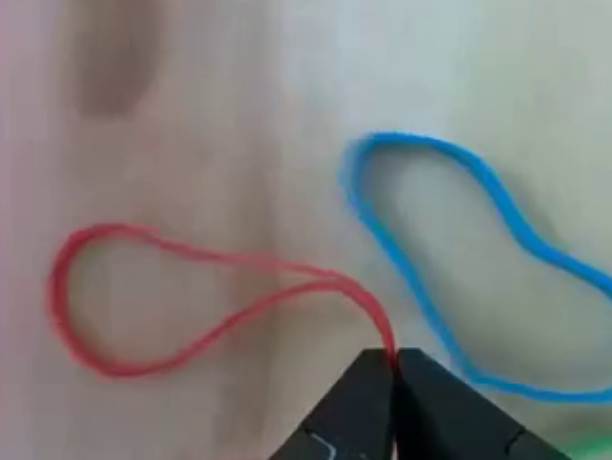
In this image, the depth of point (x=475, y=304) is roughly 12.2 cm.
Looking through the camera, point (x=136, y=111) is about 12.2 cm away.
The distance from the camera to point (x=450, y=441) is 6.9 cm.
